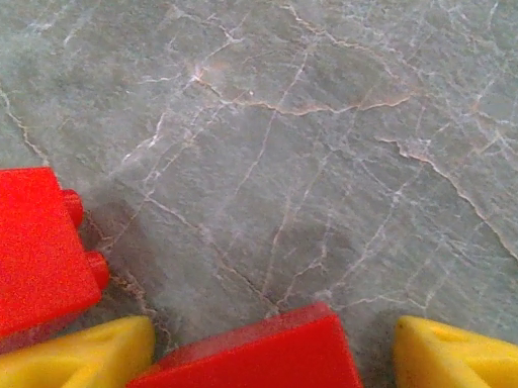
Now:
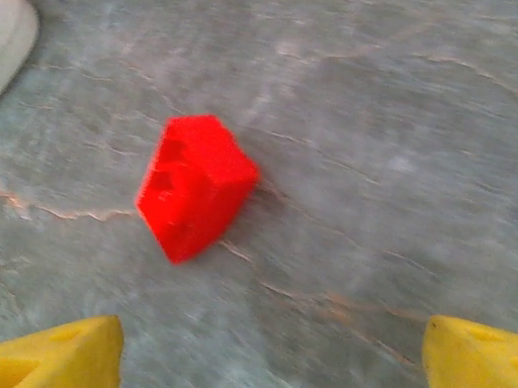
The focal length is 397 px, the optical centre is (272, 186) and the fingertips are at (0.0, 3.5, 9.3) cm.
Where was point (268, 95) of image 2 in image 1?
[161, 138]
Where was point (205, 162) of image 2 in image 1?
out of view
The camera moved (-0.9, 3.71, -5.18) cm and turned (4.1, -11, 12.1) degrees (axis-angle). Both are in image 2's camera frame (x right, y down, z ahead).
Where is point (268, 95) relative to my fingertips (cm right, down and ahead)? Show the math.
Same point in image 1: (161, 138)
Lens distortion: small
Without the rotation = (161, 138) rotated by (-4.1, 11, -12.1) degrees = (235, 183)
Disparity in y = 183 - 95 = 88 px
Pixels from centre = 183 - 186 = -3 px
Depth = (focal length × move down - pixels from centre × move ahead) / disparity = (397 × 3.71 - (-3) × (-5.18)) / 88 = (1472.87 - 15.54) / 88 = 1457.33 / 88 = 16.6 cm
Right of the camera = (x - centre x) × depth / focal length = (268 - 272) × 16.6 / 397 = -0.2 cm
Down from the camera = (y - centre y) × depth / focal length = (95 - 186) × 16.6 / 397 = -3.8 cm
Offset = (right, down, depth) - fingertips = (-0.2, -3.8, 16.6) - (0.0, 3.5, 9.3) = (-0.2, -7.3, 7.3) cm
Between the fingers? no
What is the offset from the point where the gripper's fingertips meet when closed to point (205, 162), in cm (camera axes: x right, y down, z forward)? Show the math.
Same point in image 1: out of view, so can't triangulate
Depth ≈ 12.7 cm
Right of the camera = (x - centre x) × depth / focal length = (205 - 272) × 12.7 / 397 = -2.1 cm
Down from the camera = (y - centre y) × depth / focal length = (162 - 186) × 12.7 / 397 = -0.8 cm
Offset = (right, down, depth) - fingertips = (-2.1, -0.8, 12.7) - (0.0, 3.5, 9.3) = (-2.1, -4.3, 3.4) cm
Between the fingers? no
